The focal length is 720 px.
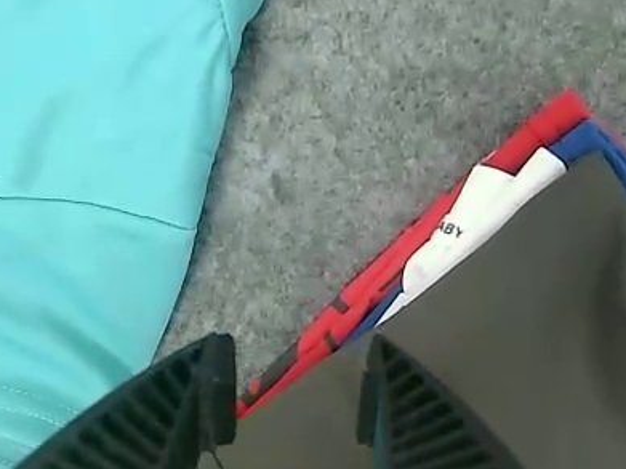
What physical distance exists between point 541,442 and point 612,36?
0.465 feet

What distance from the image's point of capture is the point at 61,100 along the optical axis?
0.236 metres

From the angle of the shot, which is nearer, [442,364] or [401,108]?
[442,364]

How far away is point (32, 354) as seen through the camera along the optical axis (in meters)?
0.251

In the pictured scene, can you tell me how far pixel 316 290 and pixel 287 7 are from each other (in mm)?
98

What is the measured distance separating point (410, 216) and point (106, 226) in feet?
0.350

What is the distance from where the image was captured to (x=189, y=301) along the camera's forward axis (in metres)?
0.256

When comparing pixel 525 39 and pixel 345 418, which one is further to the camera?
pixel 525 39

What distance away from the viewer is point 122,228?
0.247 meters

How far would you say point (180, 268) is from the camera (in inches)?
9.93

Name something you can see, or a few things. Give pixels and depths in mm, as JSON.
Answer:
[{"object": "folded dark shirt", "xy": [559, 354], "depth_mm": 213}]

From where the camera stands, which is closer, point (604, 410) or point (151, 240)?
point (604, 410)

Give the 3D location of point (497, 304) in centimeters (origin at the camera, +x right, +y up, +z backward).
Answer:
(5.3, -2.1, -21.2)

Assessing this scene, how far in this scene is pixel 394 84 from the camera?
0.250m

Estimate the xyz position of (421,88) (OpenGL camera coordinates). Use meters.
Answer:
(0.038, 0.050, -0.252)

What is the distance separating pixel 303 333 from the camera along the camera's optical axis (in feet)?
0.855

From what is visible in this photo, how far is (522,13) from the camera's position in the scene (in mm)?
251

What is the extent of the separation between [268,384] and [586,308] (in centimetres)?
11.2
